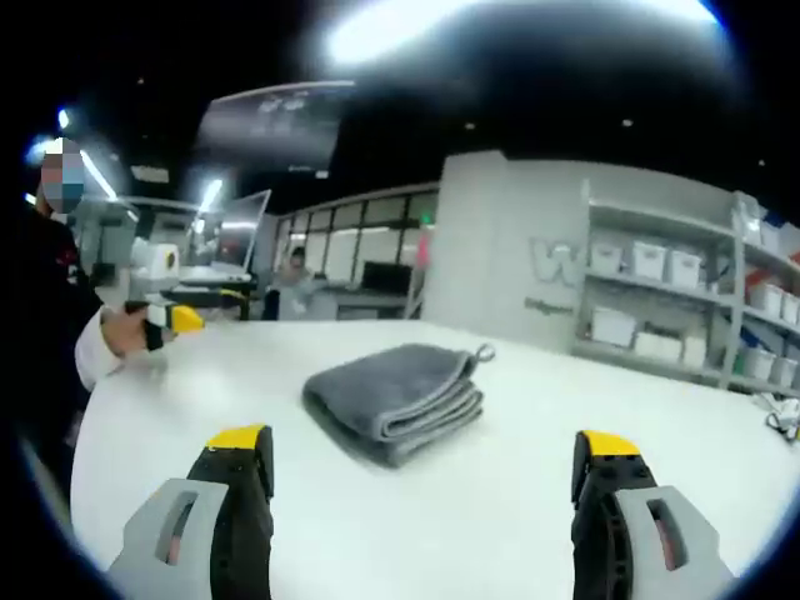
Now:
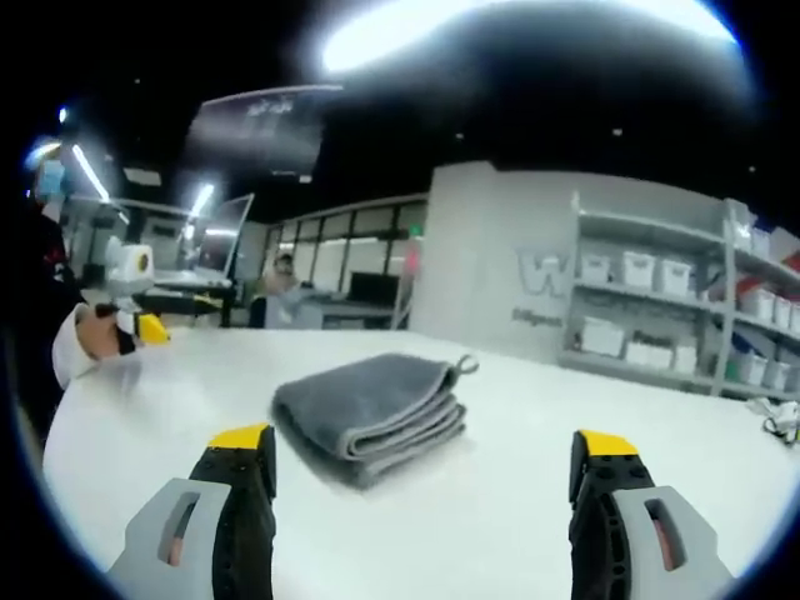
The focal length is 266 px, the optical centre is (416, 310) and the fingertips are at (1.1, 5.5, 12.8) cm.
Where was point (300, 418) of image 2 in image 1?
[332, 404]
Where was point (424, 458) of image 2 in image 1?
[447, 440]
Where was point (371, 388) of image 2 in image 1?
[397, 375]
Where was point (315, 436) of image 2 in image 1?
[349, 421]
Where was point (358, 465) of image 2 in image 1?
[389, 446]
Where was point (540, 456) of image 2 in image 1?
[552, 441]
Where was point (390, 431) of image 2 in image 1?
[417, 415]
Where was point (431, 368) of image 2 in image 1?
[452, 356]
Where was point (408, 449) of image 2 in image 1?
[433, 431]
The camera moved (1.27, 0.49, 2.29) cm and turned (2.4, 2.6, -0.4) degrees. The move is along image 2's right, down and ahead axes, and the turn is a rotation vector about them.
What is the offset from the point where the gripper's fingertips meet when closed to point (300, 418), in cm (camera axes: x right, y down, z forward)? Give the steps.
Match in image 1: (332, 404)
Lens distortion: too large to triangulate
Depth by eye ≈ 22.2 cm
Right of the camera ≈ -11.1 cm
Down from the camera ≈ 10.3 cm
Offset = (right, down, depth) - fingertips = (-11.1, 10.3, 22.2) - (1.1, 5.5, 12.8) = (-12.2, 4.8, 9.4) cm
Between the fingers? no
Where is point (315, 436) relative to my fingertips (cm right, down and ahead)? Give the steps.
Match in image 1: (349, 421)
Lens distortion: too large to triangulate
Depth by eye ≈ 20.1 cm
Right of the camera ≈ -8.8 cm
Down from the camera ≈ 11.1 cm
Offset = (right, down, depth) - fingertips = (-8.8, 11.1, 20.1) - (1.1, 5.5, 12.8) = (-9.9, 5.6, 7.3) cm
Between the fingers? no
